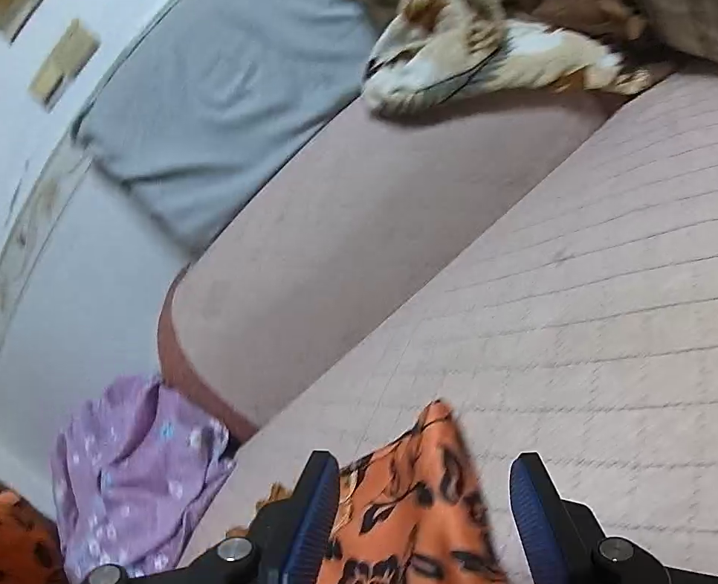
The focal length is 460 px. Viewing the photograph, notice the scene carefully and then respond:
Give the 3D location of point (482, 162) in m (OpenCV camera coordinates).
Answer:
(0.141, -0.156, 0.516)

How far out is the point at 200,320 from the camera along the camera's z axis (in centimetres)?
61.6

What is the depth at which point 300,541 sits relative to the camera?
76mm

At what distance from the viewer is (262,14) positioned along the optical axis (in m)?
0.603

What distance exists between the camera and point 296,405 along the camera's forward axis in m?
0.563

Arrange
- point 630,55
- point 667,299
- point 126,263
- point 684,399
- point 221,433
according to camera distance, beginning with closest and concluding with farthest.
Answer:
point 684,399
point 667,299
point 630,55
point 221,433
point 126,263

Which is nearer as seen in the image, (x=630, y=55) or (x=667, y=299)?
(x=667, y=299)

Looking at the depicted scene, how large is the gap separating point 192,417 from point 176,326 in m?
0.140

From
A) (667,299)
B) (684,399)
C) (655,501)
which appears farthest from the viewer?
(667,299)

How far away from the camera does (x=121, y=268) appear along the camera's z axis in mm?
848

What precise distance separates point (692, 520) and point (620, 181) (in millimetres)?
323

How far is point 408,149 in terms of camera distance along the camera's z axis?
1.731 ft

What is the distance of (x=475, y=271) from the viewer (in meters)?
0.467

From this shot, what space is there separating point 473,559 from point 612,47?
577 mm

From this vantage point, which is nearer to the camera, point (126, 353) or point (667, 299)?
point (667, 299)

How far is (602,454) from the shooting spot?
8.36 inches

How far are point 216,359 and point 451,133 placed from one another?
0.420 metres

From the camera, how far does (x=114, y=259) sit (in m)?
0.839

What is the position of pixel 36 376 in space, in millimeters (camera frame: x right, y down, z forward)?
(-813, 178, 919)

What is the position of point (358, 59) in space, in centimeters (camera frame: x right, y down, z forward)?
(-1.0, -34.2, 61.6)

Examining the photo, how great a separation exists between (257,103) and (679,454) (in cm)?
66.8

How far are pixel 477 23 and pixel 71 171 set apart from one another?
0.772 meters

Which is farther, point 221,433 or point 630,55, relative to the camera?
point 221,433
